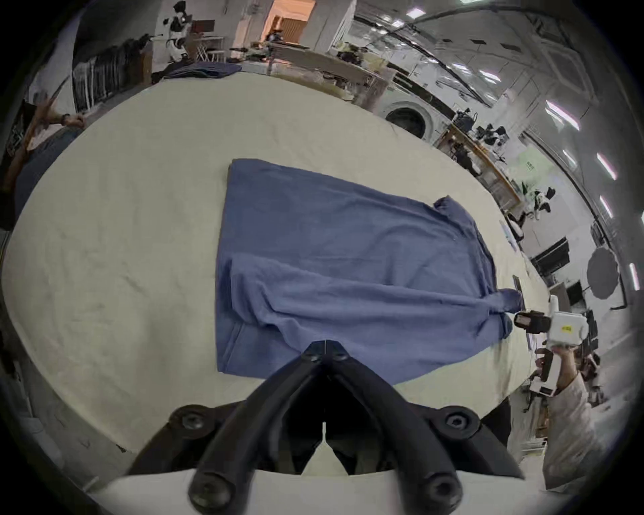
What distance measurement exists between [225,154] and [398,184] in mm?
371

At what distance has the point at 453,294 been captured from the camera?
29.7 cm

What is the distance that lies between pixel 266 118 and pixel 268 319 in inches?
16.85

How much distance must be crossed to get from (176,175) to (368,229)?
297mm

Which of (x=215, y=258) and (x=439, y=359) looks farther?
(x=439, y=359)

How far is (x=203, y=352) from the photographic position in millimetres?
138

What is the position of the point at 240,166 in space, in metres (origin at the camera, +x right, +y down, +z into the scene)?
(-0.123, -0.137, 0.248)

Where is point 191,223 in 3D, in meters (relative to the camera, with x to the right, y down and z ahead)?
(-0.152, -0.040, 0.187)

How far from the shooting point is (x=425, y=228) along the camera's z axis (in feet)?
1.133

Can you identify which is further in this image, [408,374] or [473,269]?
[473,269]

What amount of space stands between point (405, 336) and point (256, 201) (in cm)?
26.6

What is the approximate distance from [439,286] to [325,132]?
43.1cm

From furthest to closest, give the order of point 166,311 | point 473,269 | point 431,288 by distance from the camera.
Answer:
point 473,269 > point 431,288 > point 166,311

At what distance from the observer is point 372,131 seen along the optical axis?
1.803 ft

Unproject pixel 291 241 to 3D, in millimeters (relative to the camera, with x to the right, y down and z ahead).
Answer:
(-36, -19, 227)

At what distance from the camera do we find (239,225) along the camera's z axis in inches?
8.29

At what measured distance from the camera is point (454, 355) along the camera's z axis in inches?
9.50

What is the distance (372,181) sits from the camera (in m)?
0.368

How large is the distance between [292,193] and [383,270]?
0.170 m

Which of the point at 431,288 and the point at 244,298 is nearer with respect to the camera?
the point at 244,298

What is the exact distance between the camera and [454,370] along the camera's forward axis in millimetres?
232

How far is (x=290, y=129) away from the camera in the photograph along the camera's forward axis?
35.9 centimetres

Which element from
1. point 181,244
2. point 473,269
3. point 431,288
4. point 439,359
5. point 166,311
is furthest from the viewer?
point 473,269
